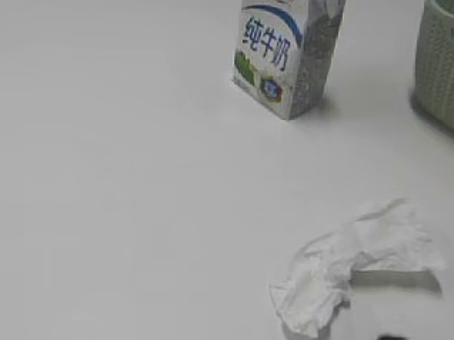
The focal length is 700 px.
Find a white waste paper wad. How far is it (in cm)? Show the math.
Position in the image: (384, 237)
Edge pixels: (276, 308), (424, 227)
Size in pixels = sqrt((424 - 276)^2 + (308 - 227)^2) = 169 px
Physical size ≈ 10.8 cm
Depth = focal length * physical size / size in pixels = 700 * 10.8 / 169 = 44.7 cm
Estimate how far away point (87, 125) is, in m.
0.531
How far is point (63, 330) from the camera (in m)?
0.410
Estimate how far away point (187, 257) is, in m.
0.445
